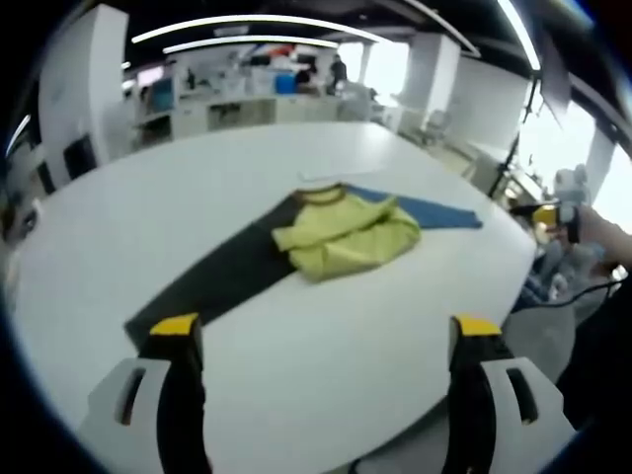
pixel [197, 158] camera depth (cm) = 62.1
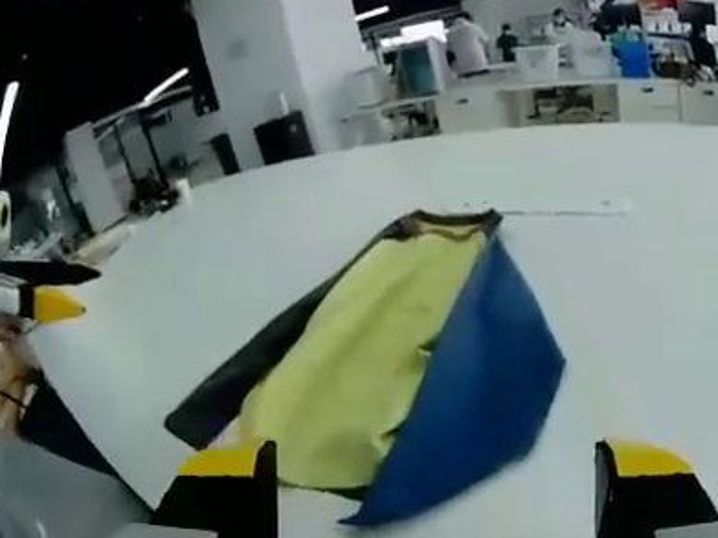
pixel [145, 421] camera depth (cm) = 40.0
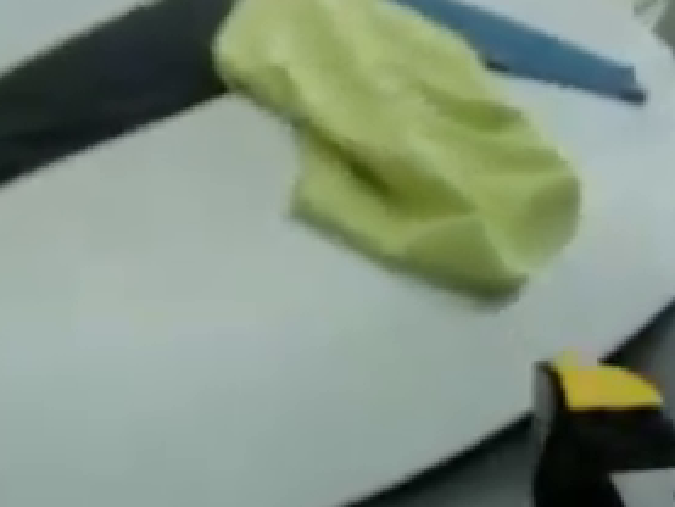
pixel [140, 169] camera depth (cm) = 33.6
